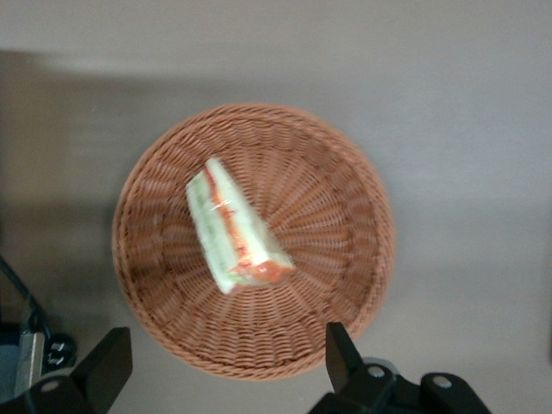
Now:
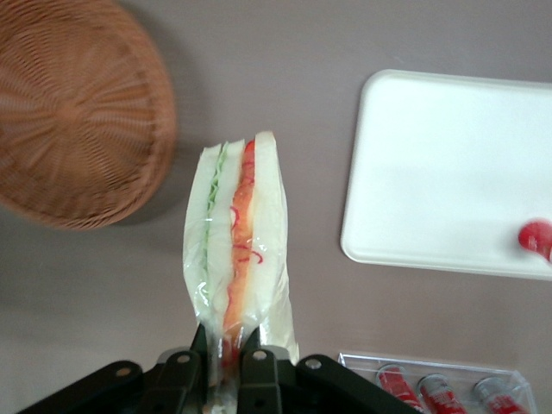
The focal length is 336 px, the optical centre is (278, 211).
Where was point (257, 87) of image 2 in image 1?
[458, 193]
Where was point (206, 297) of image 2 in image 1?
moved
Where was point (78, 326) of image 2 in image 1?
out of view
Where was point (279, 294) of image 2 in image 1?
moved
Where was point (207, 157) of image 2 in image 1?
moved
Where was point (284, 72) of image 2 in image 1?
[487, 176]
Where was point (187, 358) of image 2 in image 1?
on the gripper
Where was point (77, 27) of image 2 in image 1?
[273, 146]
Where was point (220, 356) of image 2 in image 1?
moved
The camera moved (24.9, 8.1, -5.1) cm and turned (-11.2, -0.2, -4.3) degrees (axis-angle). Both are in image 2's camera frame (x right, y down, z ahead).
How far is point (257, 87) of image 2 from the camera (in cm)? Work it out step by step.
Match in image 1: (458, 193)
Lens distortion: small
Corrected for the turn = (458, 193) rotated by (11.2, 0.2, 4.3) degrees = (468, 140)
Shift in x = 468 - 257 = 211 px
Pixels from centre = 468 - 278 = 190 px
Depth = (focal length * move right - pixels from centre * move ahead) / shift = (336 * 24.9 - 190 * (-5.1)) / 211 = (8366.4 - (-969)) / 211 = 9335.4 / 211 = 44.2 cm
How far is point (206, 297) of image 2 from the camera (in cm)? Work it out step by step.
Match in image 1: it moved, so can't triangulate
Depth by eye: about 13.3 cm
